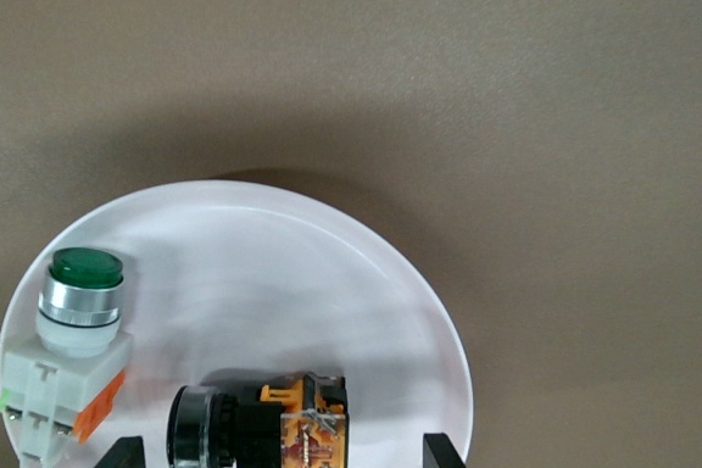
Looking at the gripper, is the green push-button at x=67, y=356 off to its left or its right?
Left.
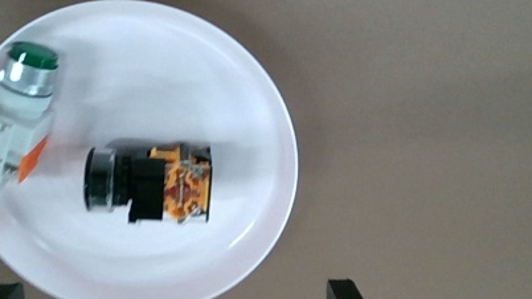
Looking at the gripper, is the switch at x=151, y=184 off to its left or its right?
Left.
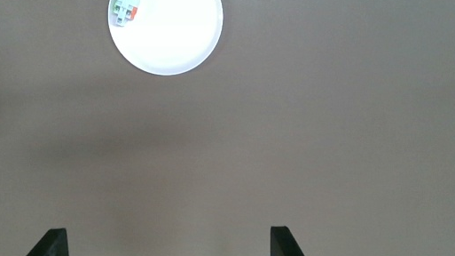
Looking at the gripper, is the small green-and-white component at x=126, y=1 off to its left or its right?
Left.
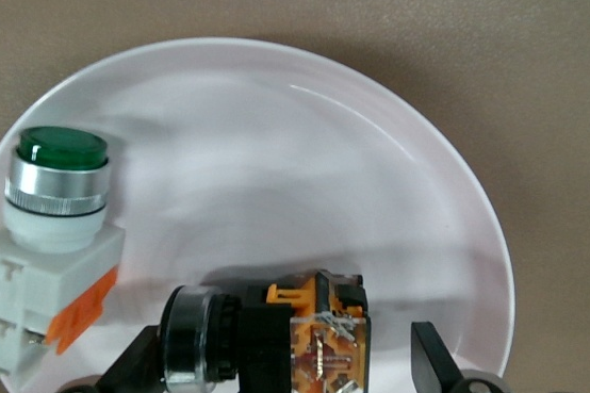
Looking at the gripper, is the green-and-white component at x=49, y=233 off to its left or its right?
Left.
